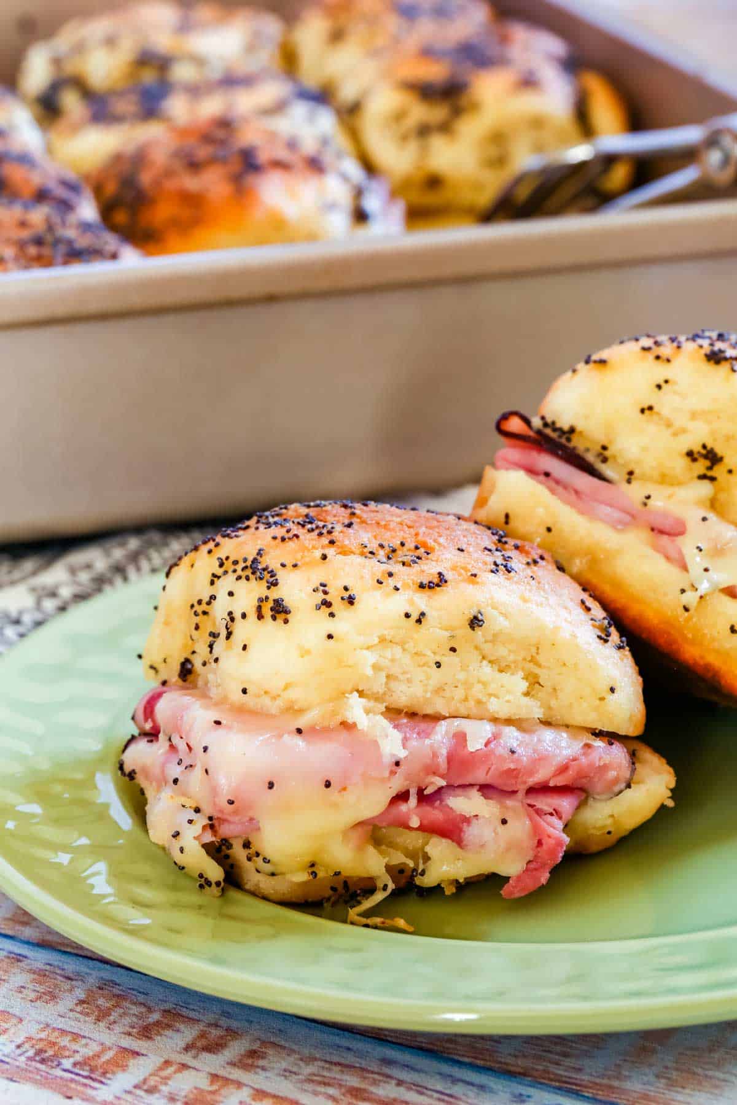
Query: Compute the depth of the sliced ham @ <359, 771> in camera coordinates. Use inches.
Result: 10.2 inches
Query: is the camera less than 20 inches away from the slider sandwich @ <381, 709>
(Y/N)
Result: Y
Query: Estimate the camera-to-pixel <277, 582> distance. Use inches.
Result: 10.7 inches
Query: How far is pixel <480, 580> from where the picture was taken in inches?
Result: 10.8 inches
